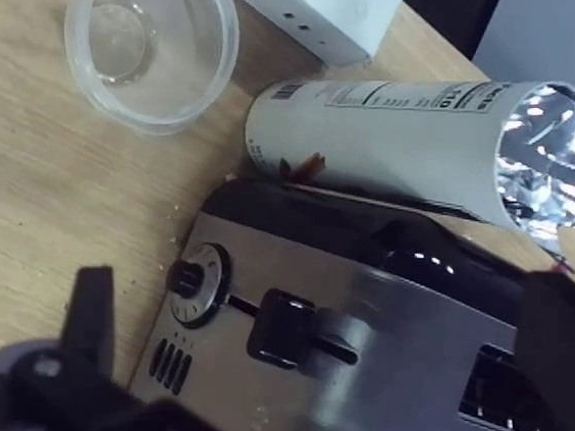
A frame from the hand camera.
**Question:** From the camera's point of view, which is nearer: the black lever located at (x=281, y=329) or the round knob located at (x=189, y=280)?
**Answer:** the black lever

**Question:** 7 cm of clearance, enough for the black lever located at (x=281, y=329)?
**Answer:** yes

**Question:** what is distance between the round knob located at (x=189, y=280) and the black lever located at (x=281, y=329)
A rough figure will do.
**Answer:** 9 cm

